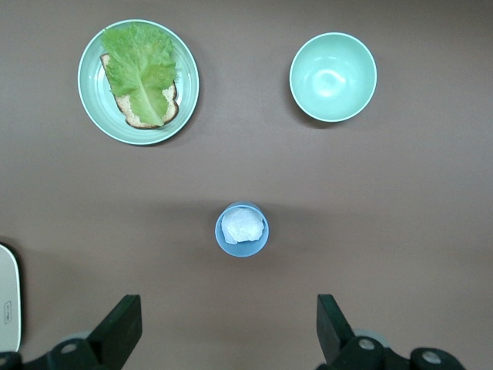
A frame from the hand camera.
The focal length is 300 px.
1. If the image is cropped to the columns between its left edge and the white tissue's center, is the lettuce leaf's center inside the crop?
[A] no [B] yes
B
2. With x increasing rightward in the image, would sorting the list [the blue cup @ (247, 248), the lettuce leaf] by ascending x leave it unchanged?
[A] no [B] yes
A
3. Sweeping upward from the bottom border of the picture, would the blue cup be reached after the lettuce leaf?
[A] no [B] yes
A
4. Reading the picture as a north-up map, is the lettuce leaf further north than the white tissue?
[A] no [B] yes
B
